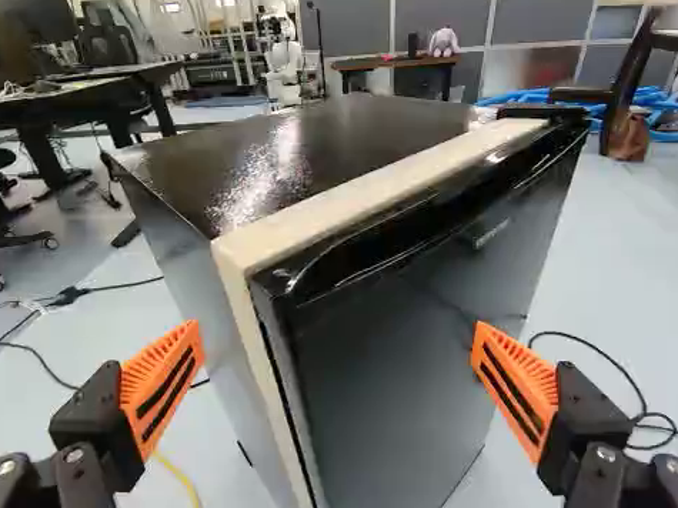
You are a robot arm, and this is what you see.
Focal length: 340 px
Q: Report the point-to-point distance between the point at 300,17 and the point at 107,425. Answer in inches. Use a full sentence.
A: A straight line from the point at 300,17 to the point at 107,425 would be 141.8 inches long.
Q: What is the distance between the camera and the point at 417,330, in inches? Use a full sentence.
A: The camera is separated from the point at 417,330 by 12.6 inches.
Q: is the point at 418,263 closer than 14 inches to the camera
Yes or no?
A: yes
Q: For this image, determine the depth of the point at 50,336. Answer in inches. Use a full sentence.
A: The camera sees the point at 50,336 at a depth of 51.5 inches.
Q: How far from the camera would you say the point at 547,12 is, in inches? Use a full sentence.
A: The photo places the point at 547,12 at a depth of 118.0 inches.
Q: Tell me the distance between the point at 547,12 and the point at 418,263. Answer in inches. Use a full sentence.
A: Measured point to point, the point at 547,12 and the point at 418,263 are 153.3 inches apart.
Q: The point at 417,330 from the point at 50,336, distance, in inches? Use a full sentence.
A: Measured point to point, the point at 417,330 and the point at 50,336 are 62.0 inches apart.
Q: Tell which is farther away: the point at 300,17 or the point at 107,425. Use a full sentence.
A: Of the pair the point at 300,17 and the point at 107,425, the one farther out is the point at 300,17.
